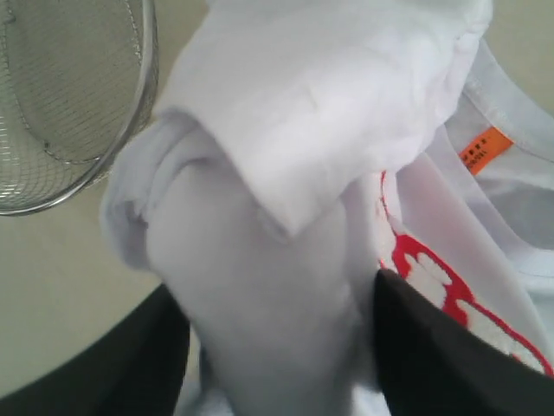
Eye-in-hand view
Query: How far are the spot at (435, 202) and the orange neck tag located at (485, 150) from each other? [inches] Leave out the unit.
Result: 1.6
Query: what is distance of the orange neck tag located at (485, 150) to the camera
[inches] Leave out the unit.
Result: 9.8
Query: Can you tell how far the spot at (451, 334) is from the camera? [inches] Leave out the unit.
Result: 3.5
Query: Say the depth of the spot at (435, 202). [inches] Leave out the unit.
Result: 9.9
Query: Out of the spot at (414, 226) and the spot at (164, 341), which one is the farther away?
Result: spot at (414, 226)
